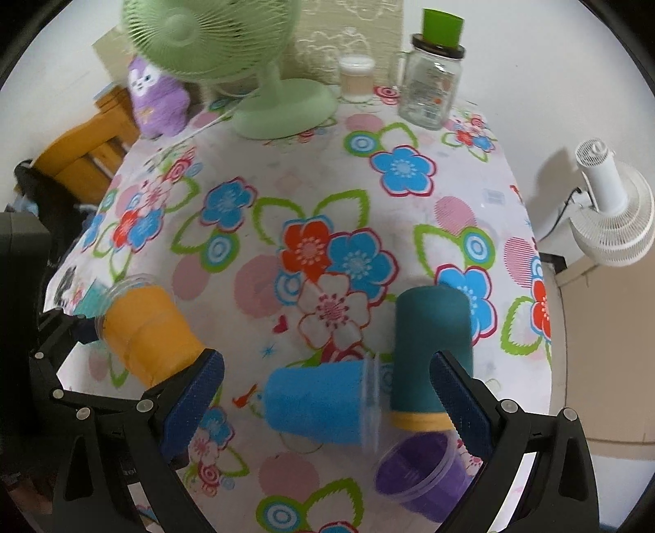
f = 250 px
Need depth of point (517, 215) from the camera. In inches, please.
9.8 inches
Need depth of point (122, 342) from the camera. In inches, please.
4.8 inches
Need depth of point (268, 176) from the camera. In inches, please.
11.4 inches
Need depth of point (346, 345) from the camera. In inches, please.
8.6 inches
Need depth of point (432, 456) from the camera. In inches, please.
5.9 inches
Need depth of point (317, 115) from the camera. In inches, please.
12.4 inches
